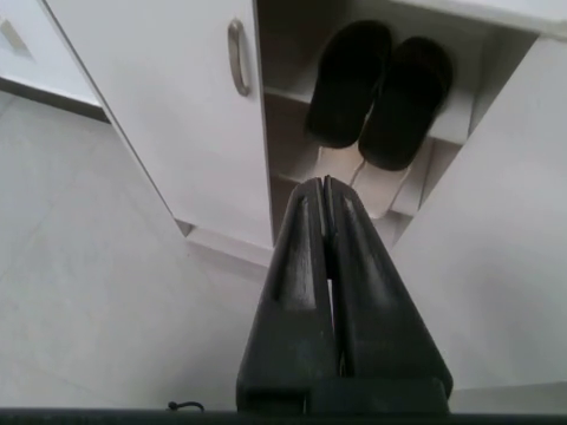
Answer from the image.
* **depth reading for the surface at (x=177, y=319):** 1.07 meters.
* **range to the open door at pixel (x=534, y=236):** 0.41 meters.
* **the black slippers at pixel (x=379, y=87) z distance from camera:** 0.56 meters.
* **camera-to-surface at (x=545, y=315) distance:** 0.44 meters.
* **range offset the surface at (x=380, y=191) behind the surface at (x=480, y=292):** 0.22 meters.
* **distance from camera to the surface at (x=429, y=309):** 0.70 meters.
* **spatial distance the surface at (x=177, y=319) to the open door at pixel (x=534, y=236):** 0.91 meters.
